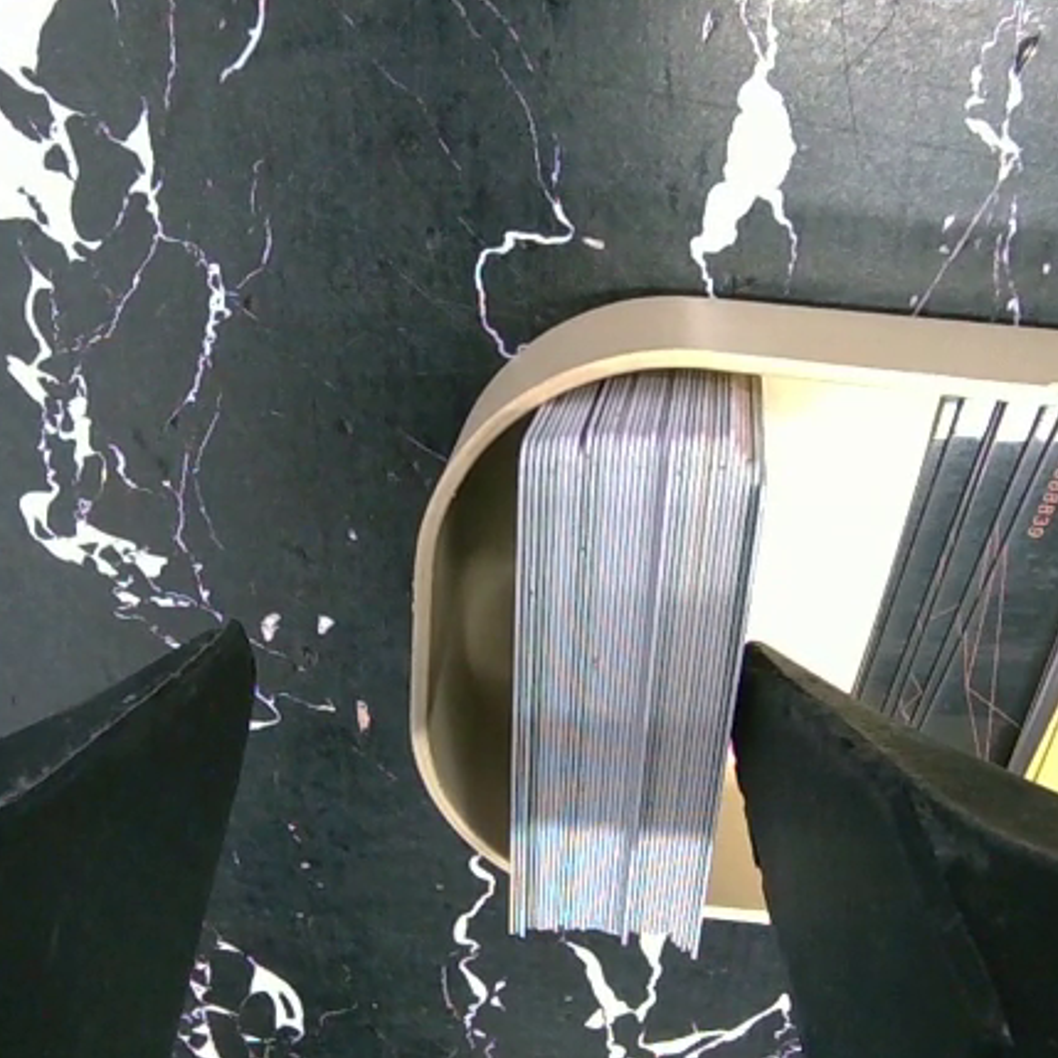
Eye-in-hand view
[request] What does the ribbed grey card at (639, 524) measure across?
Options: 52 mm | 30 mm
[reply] 30 mm
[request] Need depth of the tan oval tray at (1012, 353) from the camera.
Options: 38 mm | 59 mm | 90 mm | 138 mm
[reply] 138 mm
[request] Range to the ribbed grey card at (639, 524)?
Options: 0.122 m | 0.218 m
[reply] 0.122 m
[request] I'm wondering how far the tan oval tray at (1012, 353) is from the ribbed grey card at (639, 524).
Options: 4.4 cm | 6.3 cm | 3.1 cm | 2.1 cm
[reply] 6.3 cm
